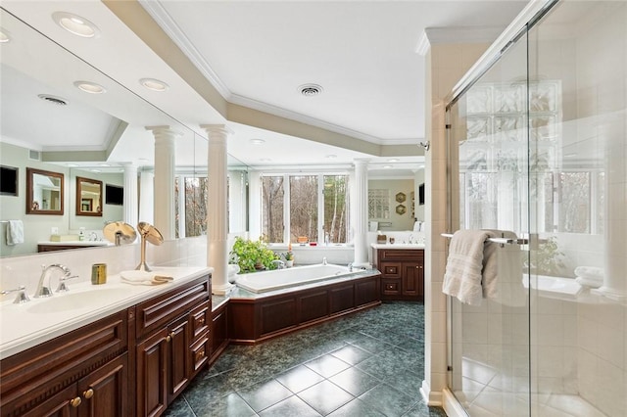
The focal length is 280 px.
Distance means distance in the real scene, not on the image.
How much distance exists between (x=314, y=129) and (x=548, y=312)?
2791mm

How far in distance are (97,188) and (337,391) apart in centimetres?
225

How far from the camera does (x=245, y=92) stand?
2658 millimetres

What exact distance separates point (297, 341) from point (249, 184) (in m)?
3.09

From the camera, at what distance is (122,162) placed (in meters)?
2.14

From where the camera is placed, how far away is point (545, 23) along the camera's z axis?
1.37m

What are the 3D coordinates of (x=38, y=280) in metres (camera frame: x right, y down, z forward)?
(-1.50, 0.39, 1.52)

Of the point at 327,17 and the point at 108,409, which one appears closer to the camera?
the point at 108,409

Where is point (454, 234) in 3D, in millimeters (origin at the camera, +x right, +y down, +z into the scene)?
(869, 160, 1725)

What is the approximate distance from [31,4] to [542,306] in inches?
122

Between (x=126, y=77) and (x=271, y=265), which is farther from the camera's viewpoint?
(x=271, y=265)

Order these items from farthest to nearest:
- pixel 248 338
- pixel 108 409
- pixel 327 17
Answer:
1. pixel 248 338
2. pixel 327 17
3. pixel 108 409

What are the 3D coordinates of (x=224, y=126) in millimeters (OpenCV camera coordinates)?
(-914, -844, 2879)

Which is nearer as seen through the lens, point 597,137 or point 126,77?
point 597,137

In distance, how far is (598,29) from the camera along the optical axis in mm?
1531

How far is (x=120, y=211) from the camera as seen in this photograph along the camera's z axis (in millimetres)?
2092

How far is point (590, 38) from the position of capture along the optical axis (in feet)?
5.14

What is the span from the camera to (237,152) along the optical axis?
13.2 ft

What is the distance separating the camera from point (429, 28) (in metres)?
1.80

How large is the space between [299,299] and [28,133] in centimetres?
264

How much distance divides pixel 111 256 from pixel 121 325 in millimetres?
783

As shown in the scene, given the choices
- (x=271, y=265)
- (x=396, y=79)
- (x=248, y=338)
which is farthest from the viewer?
(x=271, y=265)

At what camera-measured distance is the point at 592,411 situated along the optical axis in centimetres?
163
